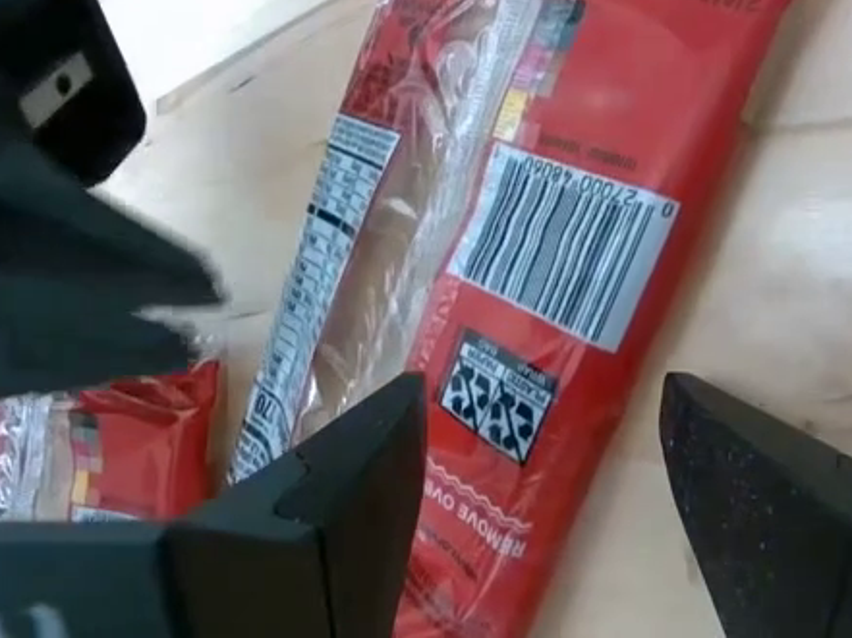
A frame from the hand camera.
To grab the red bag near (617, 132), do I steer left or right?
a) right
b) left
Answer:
a) right
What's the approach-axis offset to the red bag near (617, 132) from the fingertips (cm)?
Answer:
1.7 centimetres
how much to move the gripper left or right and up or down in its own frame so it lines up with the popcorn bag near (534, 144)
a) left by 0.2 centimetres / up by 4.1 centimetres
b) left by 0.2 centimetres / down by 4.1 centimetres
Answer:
a) left by 0.2 centimetres / up by 4.1 centimetres
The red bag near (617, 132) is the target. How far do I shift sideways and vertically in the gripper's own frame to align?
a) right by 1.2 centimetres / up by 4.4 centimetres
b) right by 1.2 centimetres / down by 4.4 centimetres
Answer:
a) right by 1.2 centimetres / up by 4.4 centimetres
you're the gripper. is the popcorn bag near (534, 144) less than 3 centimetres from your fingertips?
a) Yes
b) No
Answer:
b) No
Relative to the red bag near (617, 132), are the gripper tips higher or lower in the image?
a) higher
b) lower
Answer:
b) lower
